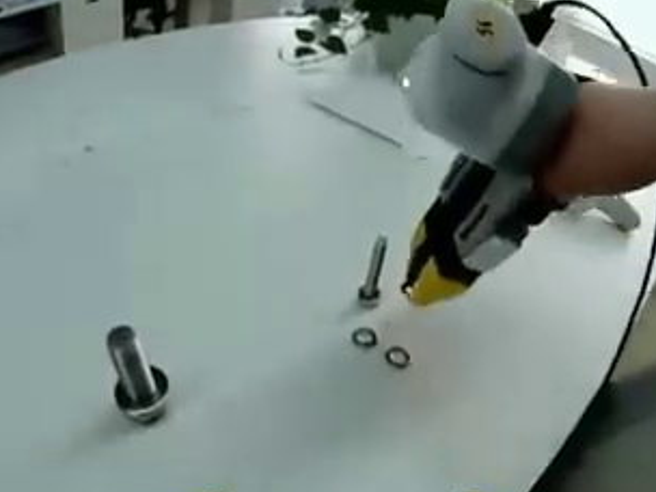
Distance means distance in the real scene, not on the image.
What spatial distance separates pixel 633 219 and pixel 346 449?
0.49m

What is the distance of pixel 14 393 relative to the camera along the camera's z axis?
0.25m

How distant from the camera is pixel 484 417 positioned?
285 mm

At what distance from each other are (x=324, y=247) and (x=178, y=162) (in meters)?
0.22

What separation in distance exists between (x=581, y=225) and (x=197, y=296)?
45.4cm

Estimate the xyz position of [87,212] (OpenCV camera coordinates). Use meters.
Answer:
(-0.243, -0.040, 0.419)

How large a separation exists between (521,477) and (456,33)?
26.0cm

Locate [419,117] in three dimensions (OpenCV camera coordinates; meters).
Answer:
(0.045, -0.064, 0.218)

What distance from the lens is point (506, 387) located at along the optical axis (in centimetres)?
30.6

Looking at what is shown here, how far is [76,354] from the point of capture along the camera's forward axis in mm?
288

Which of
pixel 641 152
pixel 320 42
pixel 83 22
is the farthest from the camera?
pixel 83 22

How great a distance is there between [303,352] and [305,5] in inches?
124.38

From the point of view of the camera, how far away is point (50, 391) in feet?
0.85

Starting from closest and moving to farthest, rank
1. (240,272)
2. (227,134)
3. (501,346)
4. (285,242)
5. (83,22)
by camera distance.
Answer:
(501,346)
(240,272)
(285,242)
(227,134)
(83,22)

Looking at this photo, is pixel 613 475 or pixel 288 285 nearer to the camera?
pixel 613 475

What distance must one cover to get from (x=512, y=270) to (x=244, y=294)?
25.2 cm

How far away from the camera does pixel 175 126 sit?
0.58 meters

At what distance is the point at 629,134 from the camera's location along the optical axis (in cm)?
19.0

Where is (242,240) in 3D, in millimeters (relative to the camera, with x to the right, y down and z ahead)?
(-76, -6, 405)

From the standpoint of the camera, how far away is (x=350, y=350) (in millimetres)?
321

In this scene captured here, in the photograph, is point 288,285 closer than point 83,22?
Yes

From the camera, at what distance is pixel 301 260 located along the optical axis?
0.39 metres
